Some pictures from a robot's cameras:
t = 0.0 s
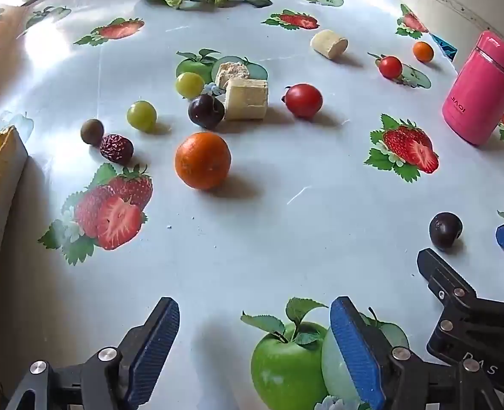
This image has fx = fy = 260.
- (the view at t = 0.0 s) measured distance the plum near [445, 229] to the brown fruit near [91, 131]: 27 centimeters
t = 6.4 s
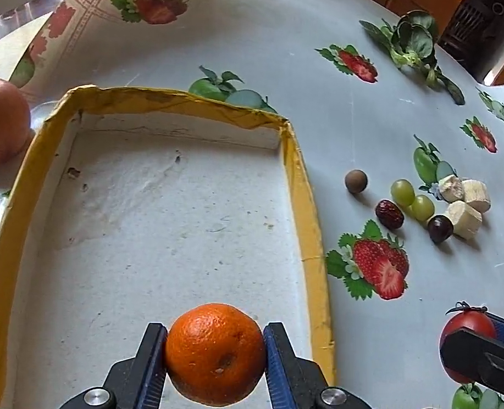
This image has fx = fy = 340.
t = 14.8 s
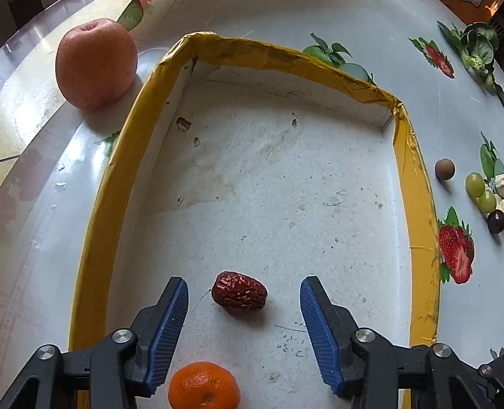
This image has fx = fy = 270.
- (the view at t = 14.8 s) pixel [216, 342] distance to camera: 14 centimeters
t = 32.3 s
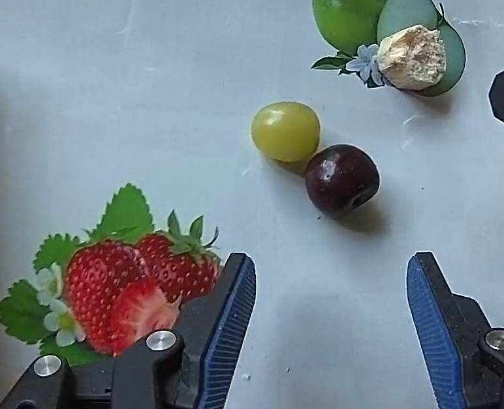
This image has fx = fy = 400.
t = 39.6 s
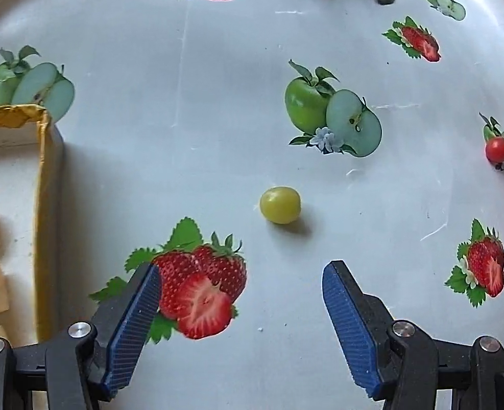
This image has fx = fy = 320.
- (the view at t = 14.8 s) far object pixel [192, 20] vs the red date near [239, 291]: Pixel [192, 20]
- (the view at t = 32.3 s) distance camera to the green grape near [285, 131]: 15 centimeters
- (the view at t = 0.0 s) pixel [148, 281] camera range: 14 centimeters
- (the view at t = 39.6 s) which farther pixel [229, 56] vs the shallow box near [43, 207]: Pixel [229, 56]
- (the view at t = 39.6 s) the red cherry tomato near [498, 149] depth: 26 centimeters
